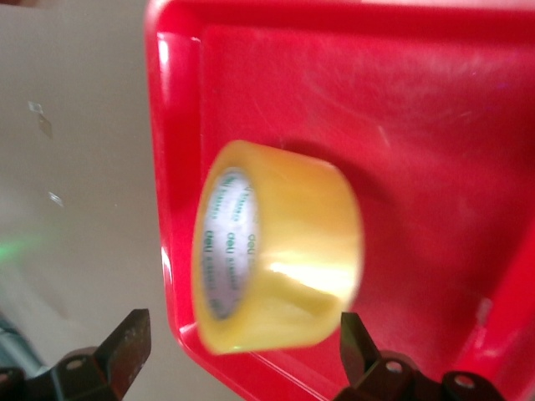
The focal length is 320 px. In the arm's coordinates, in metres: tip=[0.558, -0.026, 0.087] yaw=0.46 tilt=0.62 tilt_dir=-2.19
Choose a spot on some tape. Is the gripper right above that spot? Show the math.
Tape: pixel (277, 255)
Spot straight below the gripper: (248, 319)
Error right in the image ≈ 0.015 m
Error up in the image ≈ 0.041 m
Image right, in the arm's axes = (cos(yaw), sin(yaw)) = (cos(0.46), sin(0.46)) = (0.896, 0.444)
Image up, in the arm's axes = (-sin(yaw), cos(yaw)) = (-0.444, 0.896)
Move = error right × image right + error up × image up = 0.015 × (0.896, 0.444) + 0.041 × (-0.444, 0.896) = (-0.005, 0.043) m
Target = tip + move = (0.558, -0.026) + (-0.005, 0.043) = (0.553, 0.017) m
Distance to move = √((-0.005)² + 0.043²) = 0.043 m
Lined up (within 0.02 m)? 0.043 ≥ 0.02, so no
